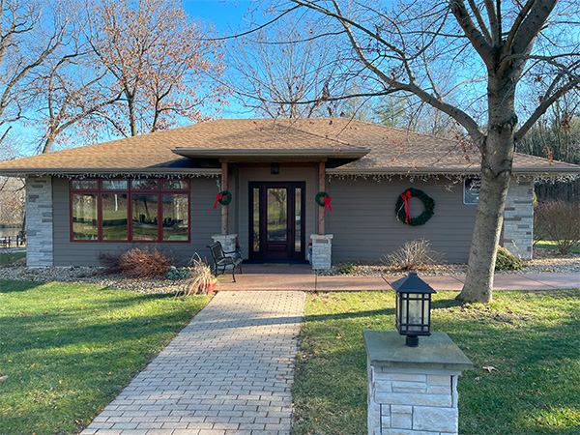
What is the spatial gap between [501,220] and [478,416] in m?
3.96

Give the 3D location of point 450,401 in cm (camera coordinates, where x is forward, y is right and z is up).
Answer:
(244, 101, -115)

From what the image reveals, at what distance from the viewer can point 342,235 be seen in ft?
37.1

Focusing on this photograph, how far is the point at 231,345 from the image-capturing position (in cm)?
501

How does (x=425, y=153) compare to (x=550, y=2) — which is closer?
(x=550, y=2)

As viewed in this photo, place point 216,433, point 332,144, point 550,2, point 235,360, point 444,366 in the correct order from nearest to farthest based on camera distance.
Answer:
point 444,366, point 216,433, point 235,360, point 550,2, point 332,144

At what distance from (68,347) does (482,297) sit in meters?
6.25

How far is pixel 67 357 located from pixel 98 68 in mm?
20700

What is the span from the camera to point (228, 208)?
1090 cm

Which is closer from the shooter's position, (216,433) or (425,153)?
(216,433)

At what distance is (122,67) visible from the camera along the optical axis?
68.3 feet

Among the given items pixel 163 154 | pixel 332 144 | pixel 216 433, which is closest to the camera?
pixel 216 433

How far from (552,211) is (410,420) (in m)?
13.1

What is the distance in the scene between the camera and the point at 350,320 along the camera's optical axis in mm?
5891

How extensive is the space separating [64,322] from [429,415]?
224 inches

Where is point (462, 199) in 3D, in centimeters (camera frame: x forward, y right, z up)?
(1106, 490, 51)

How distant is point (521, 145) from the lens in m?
27.7

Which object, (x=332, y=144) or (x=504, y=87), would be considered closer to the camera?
(x=504, y=87)

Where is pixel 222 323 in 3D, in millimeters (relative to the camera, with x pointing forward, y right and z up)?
(5926, -1023, -1611)

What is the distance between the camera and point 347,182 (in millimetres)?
11234

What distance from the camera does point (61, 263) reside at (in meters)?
11.2

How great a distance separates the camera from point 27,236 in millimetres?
11133

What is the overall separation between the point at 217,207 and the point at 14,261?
24.5ft
